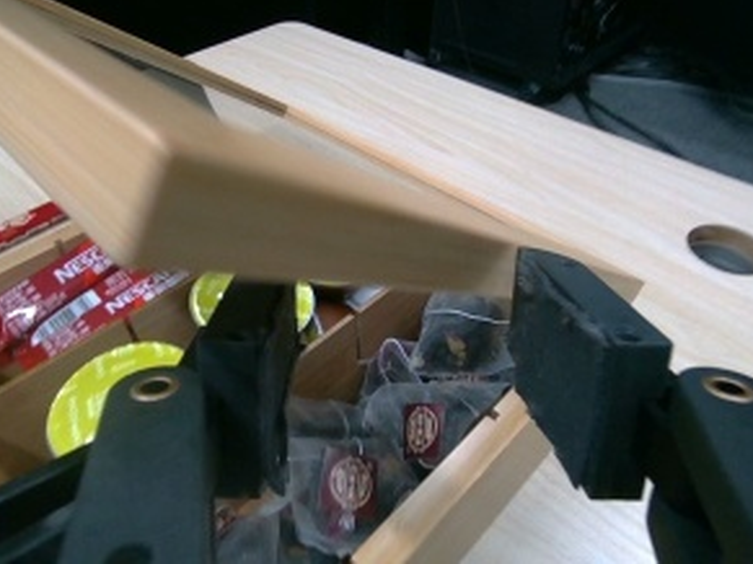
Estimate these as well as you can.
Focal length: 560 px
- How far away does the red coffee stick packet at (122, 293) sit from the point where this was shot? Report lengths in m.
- 0.254 meters
